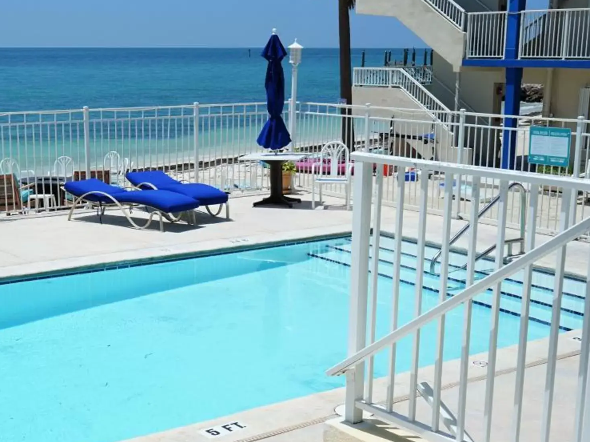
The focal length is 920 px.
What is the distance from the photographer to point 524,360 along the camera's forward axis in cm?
354

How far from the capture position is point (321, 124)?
28979mm

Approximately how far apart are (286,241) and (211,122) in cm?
2070

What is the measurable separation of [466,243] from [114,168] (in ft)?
55.6

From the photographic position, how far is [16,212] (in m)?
13.1

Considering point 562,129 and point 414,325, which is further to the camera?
point 562,129

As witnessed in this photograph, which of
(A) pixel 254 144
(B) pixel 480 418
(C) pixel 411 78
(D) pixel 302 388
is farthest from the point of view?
(A) pixel 254 144

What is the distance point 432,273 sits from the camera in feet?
32.7

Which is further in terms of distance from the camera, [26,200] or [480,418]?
[26,200]

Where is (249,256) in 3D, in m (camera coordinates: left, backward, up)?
(0.57, -11.34, -0.44)

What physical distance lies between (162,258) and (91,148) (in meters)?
31.9

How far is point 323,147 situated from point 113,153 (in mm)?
3833

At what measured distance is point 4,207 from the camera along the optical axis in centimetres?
1320

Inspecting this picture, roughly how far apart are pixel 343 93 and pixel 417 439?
921 inches

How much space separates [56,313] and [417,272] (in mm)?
5786

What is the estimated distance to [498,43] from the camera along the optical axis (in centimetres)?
2014

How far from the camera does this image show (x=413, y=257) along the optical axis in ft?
36.1

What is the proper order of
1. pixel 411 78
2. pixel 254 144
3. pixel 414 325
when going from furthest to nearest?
pixel 254 144 > pixel 411 78 > pixel 414 325

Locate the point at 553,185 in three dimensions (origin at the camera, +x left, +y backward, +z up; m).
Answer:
(-1.04, -3.81, 0.14)

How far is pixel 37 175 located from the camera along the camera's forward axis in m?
13.9

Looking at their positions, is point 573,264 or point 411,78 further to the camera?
point 411,78

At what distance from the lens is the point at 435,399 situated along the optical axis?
13.2 ft

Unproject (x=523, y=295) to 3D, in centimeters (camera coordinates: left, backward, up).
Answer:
(-88, -360, -29)
